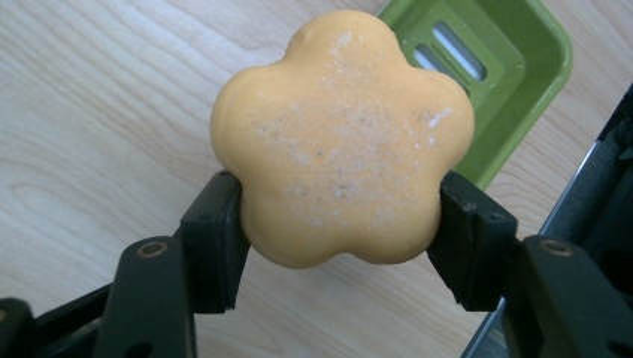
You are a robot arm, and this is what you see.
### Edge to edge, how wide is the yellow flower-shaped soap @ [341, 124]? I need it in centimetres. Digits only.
6.3

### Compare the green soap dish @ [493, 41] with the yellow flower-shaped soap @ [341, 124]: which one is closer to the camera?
yellow flower-shaped soap

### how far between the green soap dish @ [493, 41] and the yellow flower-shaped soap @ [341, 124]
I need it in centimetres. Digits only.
16.0

